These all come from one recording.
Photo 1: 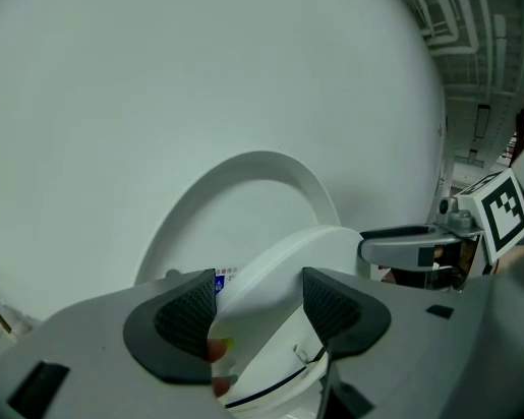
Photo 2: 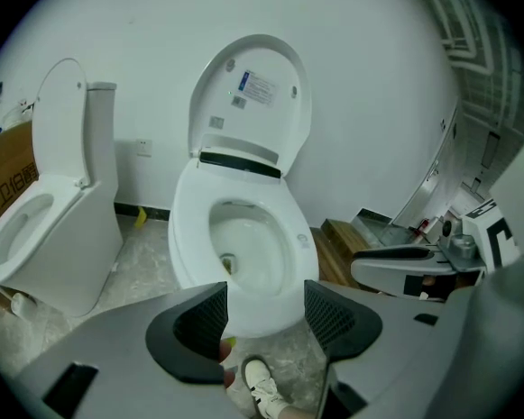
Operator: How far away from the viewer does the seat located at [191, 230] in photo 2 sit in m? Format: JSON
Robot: {"answer_m": 0.253}
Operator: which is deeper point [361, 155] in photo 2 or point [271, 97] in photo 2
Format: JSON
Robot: {"answer": "point [361, 155] in photo 2"}
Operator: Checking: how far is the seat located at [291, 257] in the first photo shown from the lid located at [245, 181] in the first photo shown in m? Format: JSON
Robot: {"answer_m": 0.152}
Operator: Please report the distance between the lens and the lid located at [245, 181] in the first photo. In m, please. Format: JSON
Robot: {"answer_m": 0.226}
